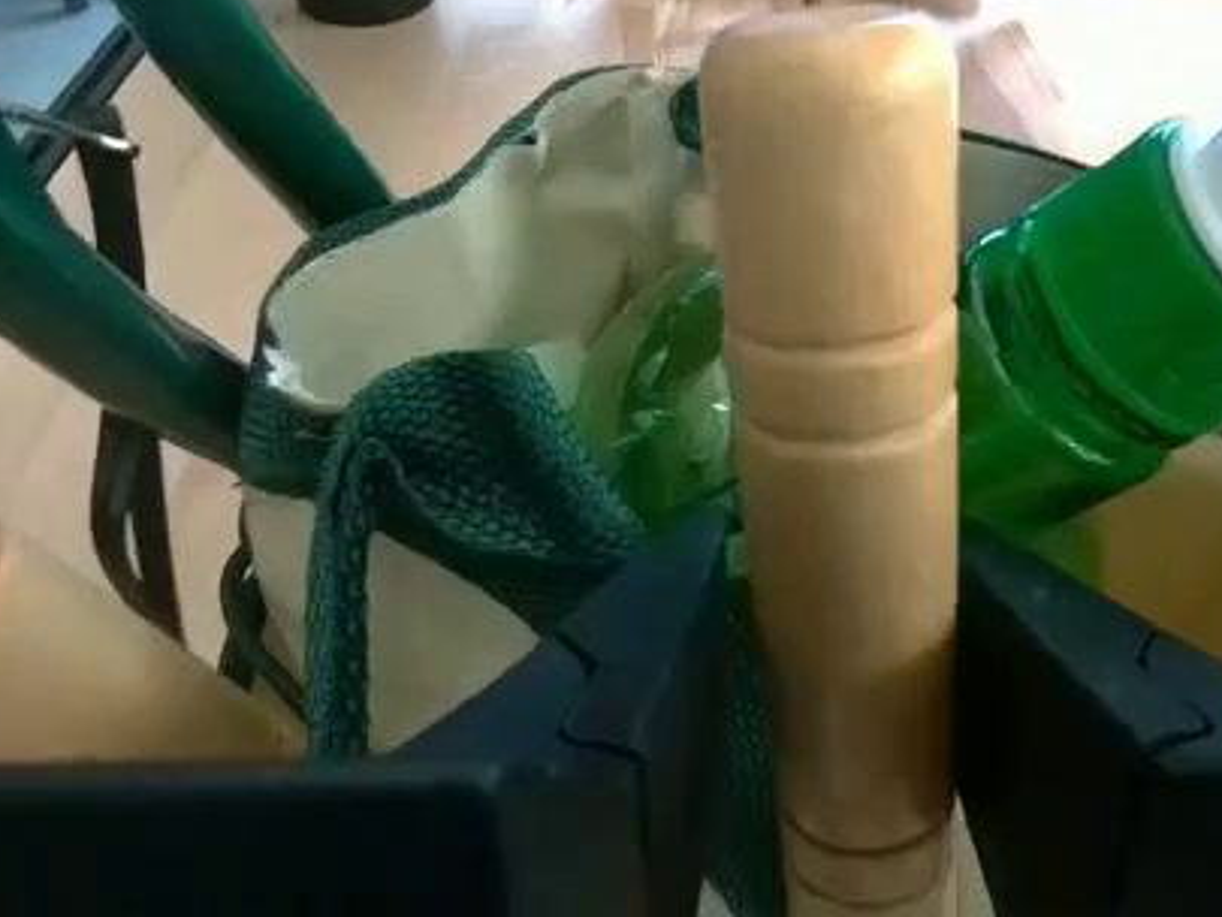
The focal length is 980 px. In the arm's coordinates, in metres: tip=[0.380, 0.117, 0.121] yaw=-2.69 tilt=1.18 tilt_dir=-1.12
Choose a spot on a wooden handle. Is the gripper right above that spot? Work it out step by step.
Wooden handle: at (828, 88)
Going straight down, the gripper lands at: (839, 543)
Offset right in the image ~ -0.004 m
Offset up in the image ~ -0.007 m (measured in the arm's xy plane; from this camera angle, the point appears above the landing spot)
Image right, in the arm's axes = (cos(yaw), sin(yaw)) = (cos(-2.69), sin(-2.69)) = (-0.900, -0.436)
Image up, in the arm's axes = (-sin(yaw), cos(yaw)) = (0.436, -0.900)
Move = offset right * image right + offset up * image up = -0.004 * (-0.900, -0.436) + (-0.007) * (0.436, -0.900) = (0.001, 0.008) m
New position = tip + move = (0.380, 0.117) + (0.001, 0.008) = (0.381, 0.125) m
Distance to move = sqrt(0.001**2 + 0.008**2) = 0.008 m
Lined up (within 0.02 m)? 0.008 < 0.02, so yes
